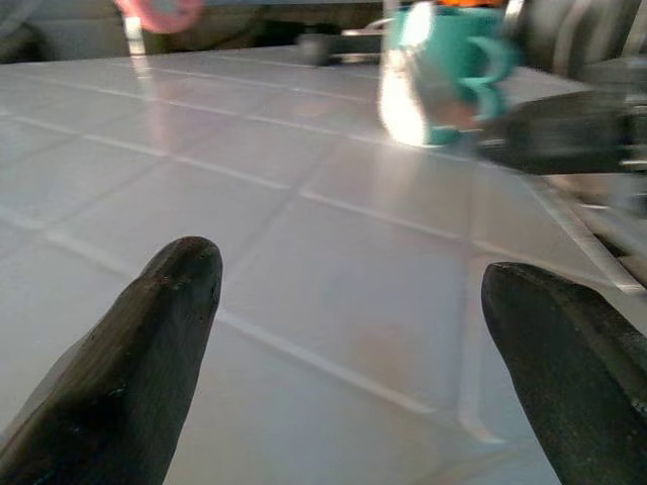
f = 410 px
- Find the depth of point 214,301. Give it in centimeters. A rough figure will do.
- It's 10 cm away.
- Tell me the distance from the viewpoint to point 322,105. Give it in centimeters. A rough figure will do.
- Approximately 41 cm.
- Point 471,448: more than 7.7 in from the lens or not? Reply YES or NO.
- NO
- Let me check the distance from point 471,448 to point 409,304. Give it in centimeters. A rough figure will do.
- approx 6 cm
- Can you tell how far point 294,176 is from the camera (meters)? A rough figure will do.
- Estimated at 0.27 m.
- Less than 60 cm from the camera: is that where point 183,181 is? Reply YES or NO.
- YES
